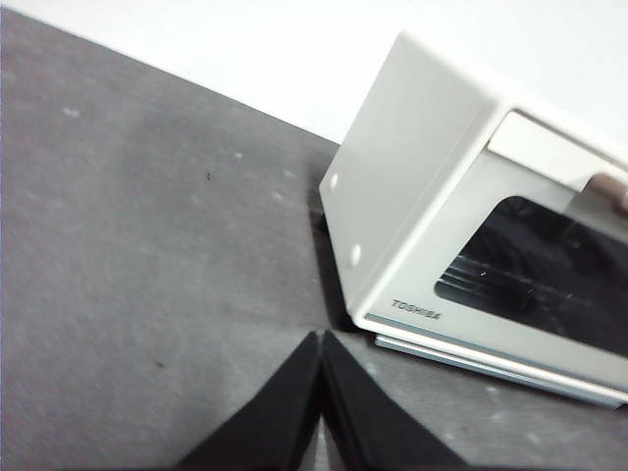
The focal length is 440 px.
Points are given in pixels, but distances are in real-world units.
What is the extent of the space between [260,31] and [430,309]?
0.506 m

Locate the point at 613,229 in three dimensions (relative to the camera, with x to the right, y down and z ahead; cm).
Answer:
(19.5, -0.5, 29.9)

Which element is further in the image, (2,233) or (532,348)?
(532,348)

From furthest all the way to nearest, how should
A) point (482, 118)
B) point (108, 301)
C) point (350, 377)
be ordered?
point (108, 301), point (482, 118), point (350, 377)

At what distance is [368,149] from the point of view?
386 millimetres

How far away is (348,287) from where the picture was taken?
338mm

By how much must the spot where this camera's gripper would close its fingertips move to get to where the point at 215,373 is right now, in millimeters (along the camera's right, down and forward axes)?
(-64, 53, 144)

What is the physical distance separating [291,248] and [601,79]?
0.632m

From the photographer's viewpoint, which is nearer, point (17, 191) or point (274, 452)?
point (274, 452)

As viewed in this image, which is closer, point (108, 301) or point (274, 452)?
point (274, 452)

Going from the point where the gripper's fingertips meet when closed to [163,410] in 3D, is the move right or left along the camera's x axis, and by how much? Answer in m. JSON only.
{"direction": "left", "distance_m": 0.083}

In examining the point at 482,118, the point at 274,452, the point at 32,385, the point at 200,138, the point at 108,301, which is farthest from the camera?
the point at 200,138

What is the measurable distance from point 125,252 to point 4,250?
0.070 m

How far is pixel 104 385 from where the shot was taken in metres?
0.230

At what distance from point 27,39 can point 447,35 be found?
0.561 meters

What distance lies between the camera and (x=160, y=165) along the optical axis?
435mm

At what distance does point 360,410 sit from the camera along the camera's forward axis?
0.257 ft

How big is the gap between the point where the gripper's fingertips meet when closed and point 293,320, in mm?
219

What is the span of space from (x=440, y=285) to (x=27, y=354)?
0.810 feet

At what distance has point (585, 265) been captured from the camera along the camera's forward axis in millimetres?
317

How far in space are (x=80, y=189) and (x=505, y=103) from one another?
1.014 feet

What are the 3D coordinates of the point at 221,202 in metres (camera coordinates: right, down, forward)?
(-0.097, -0.032, 0.432)

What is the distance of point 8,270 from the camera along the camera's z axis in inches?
10.21

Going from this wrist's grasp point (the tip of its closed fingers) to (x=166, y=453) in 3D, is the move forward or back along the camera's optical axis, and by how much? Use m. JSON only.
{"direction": "forward", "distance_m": 0.094}

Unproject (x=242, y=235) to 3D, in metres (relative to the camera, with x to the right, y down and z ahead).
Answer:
(-0.071, 0.000, 0.401)

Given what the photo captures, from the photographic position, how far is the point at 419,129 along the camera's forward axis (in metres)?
0.311

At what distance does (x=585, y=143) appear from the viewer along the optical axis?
0.258 m
